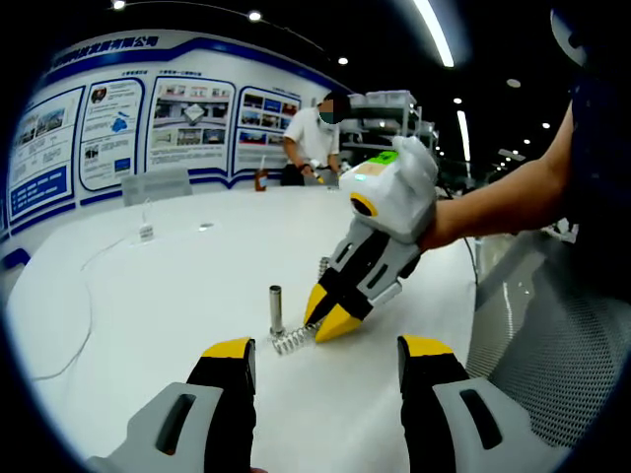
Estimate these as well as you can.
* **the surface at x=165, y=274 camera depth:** 0.263 meters
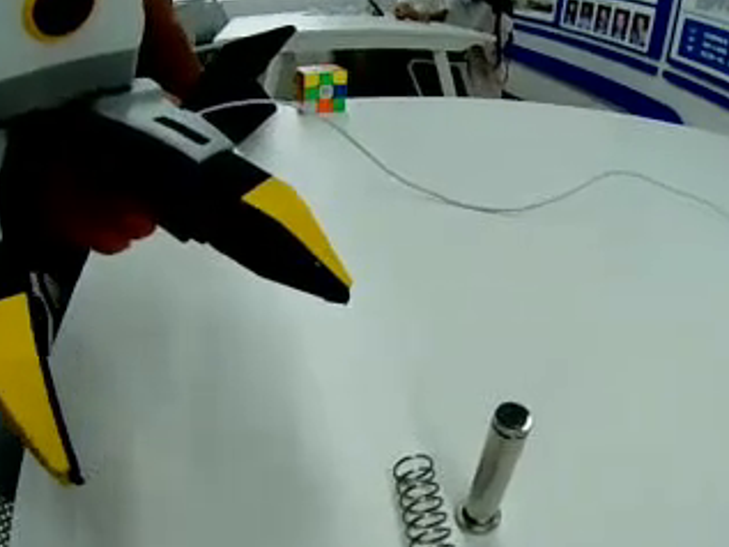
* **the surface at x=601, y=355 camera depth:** 0.229 meters
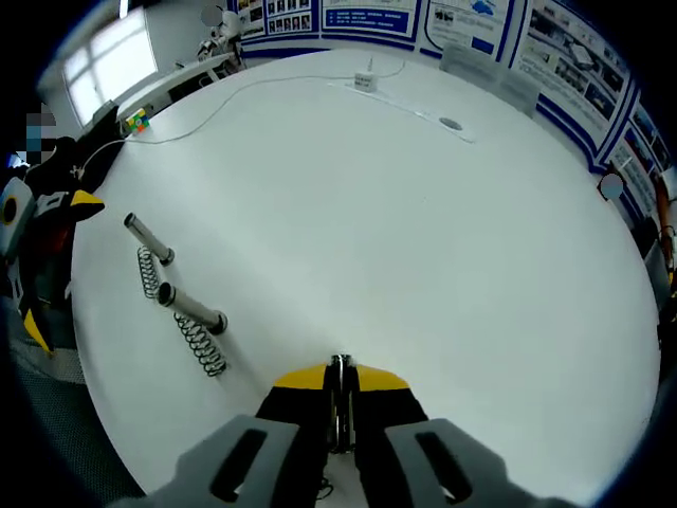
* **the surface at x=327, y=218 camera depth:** 0.172 meters
